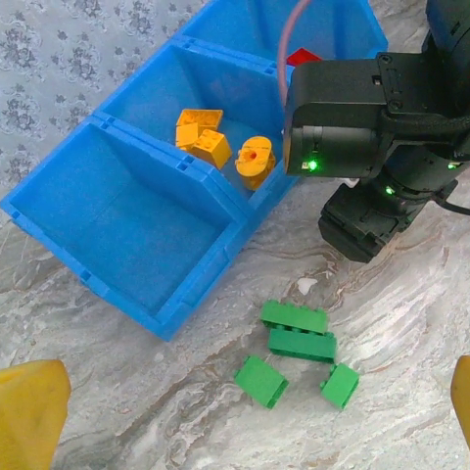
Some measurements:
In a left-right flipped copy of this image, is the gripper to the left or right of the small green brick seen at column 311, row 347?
Right

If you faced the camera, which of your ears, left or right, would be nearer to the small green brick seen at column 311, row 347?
Left

